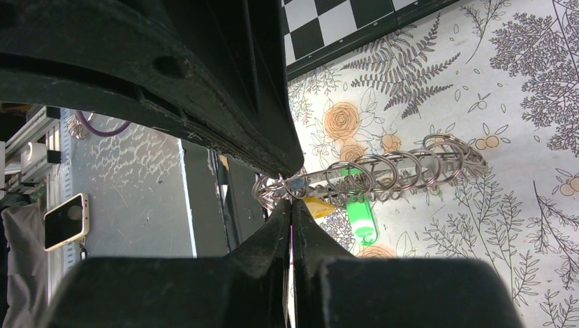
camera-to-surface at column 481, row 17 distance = 10 in
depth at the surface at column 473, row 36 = 10 in
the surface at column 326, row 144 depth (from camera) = 13 in
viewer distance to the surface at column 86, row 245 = 22 in
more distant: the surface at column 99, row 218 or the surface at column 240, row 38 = the surface at column 99, row 218
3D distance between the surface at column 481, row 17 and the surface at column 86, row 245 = 27 in
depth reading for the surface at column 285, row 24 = 13 in
